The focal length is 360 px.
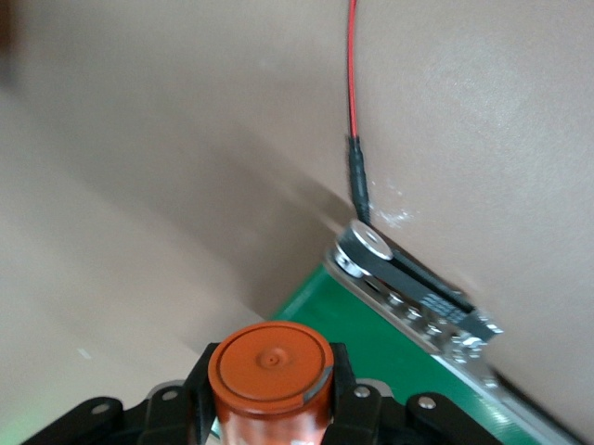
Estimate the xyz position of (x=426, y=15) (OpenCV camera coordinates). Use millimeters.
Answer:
(72, -120, 202)

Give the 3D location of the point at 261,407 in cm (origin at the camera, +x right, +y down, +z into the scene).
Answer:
(-1.2, 5.7, 11.2)

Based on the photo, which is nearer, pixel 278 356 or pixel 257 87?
pixel 278 356

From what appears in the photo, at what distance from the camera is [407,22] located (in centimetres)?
20.4

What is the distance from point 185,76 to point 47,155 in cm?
12.9

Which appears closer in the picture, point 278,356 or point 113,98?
point 278,356

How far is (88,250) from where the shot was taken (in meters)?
0.294

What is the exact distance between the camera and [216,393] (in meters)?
0.119

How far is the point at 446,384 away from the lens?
0.204 metres

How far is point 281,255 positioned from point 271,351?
13.7cm

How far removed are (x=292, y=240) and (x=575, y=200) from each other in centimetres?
18.4

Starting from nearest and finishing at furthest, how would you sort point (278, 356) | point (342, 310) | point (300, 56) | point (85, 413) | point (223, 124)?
point (85, 413)
point (278, 356)
point (342, 310)
point (300, 56)
point (223, 124)

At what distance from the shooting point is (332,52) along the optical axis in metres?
0.216

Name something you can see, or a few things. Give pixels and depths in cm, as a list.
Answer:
- orange cylinder (270,363): 12.9 cm

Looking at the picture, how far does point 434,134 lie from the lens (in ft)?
0.731

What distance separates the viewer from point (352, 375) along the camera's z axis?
0.426ft

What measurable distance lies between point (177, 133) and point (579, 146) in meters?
0.254

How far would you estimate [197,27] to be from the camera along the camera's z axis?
0.730 feet
